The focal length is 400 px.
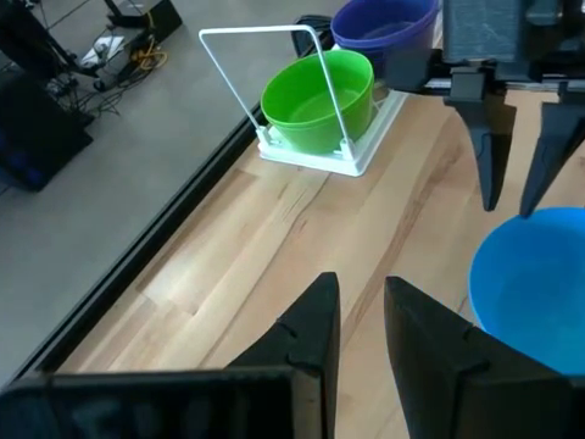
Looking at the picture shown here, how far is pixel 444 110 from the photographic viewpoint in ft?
1.337

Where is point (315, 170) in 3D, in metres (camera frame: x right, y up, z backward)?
(0.025, 0.053, -0.425)

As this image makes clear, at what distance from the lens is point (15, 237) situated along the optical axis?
86.24 inches

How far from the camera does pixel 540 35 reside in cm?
16.6

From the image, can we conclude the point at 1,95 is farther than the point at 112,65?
No

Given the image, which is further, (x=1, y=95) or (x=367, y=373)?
(x=1, y=95)

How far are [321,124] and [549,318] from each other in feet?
0.806

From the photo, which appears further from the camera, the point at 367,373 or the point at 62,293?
the point at 62,293

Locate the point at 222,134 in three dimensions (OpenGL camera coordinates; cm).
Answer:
(-36.0, 44.2, -210.5)

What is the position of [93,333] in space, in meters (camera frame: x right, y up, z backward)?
(-0.193, -0.111, -0.401)

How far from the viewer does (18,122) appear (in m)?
2.213

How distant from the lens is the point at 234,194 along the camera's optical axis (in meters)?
0.448

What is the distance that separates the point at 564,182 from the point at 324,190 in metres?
0.215

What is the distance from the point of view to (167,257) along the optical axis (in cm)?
42.6

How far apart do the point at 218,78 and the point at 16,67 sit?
1.035 m

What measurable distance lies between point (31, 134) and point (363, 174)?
2427 millimetres

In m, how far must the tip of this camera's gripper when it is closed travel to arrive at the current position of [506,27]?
0.143

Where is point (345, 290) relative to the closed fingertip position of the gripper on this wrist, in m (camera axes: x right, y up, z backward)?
(0.024, -0.039, -0.217)

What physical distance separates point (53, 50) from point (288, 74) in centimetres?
308.1

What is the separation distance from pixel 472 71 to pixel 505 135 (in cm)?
5.0

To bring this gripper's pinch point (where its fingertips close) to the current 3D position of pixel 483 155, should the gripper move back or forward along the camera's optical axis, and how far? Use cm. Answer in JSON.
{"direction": "forward", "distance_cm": 13.9}

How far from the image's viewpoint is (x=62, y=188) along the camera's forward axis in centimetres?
232.2

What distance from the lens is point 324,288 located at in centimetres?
9.6

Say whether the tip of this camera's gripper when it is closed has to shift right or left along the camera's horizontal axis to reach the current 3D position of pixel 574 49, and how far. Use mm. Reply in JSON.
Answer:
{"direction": "right", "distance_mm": 129}

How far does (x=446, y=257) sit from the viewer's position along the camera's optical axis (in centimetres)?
30.8

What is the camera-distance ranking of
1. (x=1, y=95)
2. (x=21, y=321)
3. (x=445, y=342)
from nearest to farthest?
1. (x=445, y=342)
2. (x=21, y=321)
3. (x=1, y=95)

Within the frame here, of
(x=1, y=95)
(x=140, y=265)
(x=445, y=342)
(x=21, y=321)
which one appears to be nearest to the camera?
(x=445, y=342)
